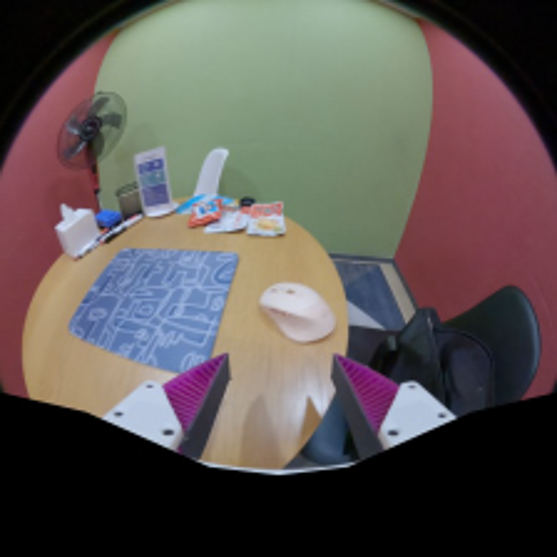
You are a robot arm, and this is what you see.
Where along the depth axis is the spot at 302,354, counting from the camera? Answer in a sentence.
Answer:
I'd say 26.9 cm.
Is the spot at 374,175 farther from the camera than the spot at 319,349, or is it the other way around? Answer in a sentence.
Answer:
The spot at 374,175 is the farther one.
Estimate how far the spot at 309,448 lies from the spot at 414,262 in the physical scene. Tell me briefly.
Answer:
Just about 137.3 cm.
